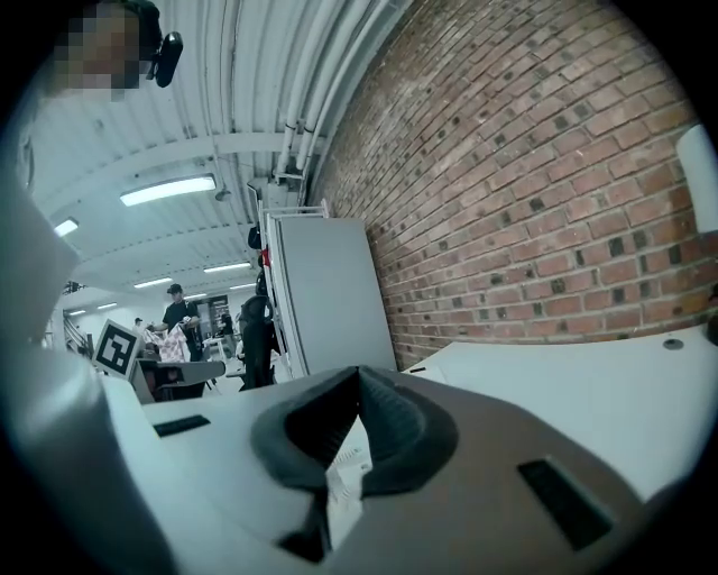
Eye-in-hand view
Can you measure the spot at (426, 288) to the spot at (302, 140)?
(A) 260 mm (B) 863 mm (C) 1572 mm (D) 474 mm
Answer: (C)
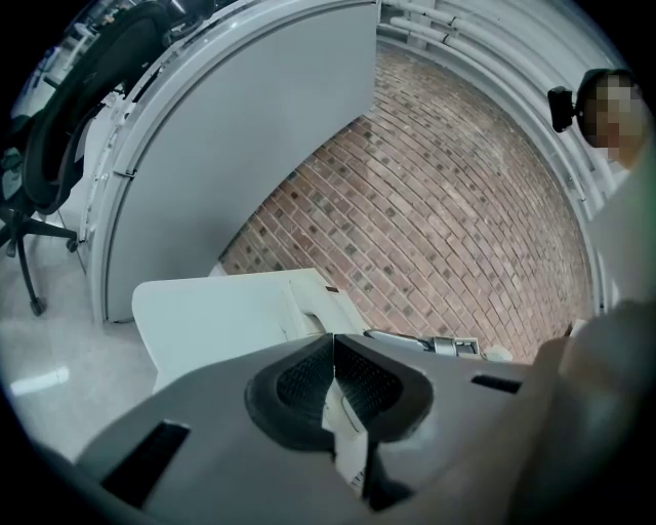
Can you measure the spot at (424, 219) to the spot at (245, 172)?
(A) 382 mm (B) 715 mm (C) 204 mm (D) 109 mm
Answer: (B)
